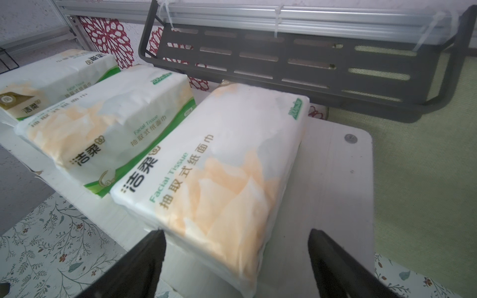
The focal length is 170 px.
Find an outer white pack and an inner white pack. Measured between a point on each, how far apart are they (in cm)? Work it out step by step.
Outer white pack: pixel (97, 132), depth ≈ 13.3 cm
Inner white pack: pixel (83, 67), depth ≈ 22.8 cm
Gap in the image plane ≈ 13.4 cm
Depth gap = 22.8 - 13.3 = 9.5 cm
Straight-line distance = sqrt(gap in the image plane^2 + depth gap^2) = sqrt(13.4^2 + 9.5^2) = 16.4 cm
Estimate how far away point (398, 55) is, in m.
0.231
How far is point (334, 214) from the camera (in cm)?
13.2
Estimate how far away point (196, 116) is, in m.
0.130
